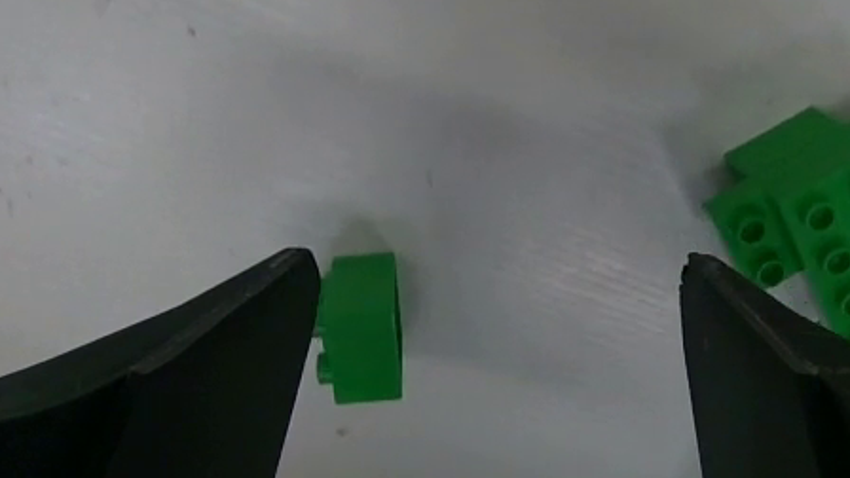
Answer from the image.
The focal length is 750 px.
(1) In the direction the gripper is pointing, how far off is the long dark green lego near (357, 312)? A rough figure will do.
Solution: 2 centimeters
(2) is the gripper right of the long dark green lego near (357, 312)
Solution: Yes
